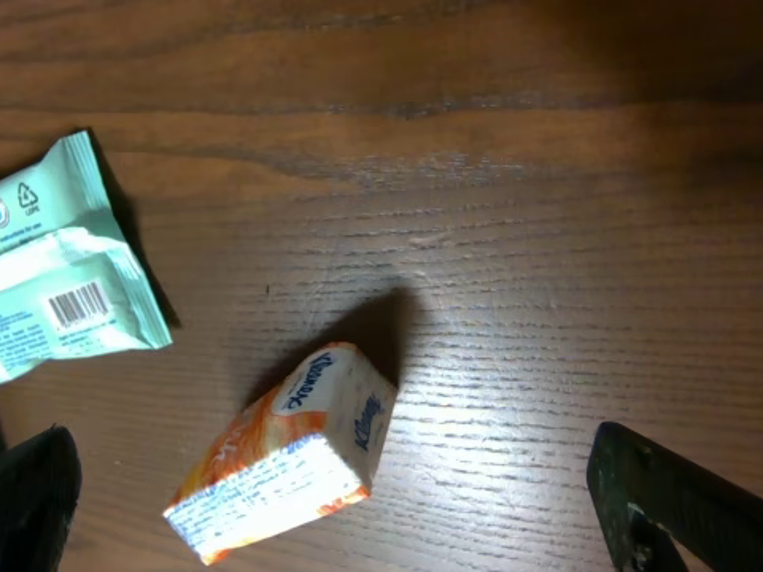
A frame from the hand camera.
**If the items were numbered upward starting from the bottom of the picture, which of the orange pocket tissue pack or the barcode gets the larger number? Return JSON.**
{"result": "the barcode"}

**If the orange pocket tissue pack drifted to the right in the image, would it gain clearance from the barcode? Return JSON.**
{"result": "yes"}

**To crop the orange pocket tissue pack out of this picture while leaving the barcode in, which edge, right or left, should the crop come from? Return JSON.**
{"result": "right"}

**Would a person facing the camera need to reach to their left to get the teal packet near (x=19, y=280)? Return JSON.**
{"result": "no"}

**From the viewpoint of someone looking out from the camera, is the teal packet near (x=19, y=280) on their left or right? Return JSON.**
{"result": "left"}

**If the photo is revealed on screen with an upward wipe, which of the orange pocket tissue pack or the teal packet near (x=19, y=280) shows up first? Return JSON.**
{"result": "the orange pocket tissue pack"}

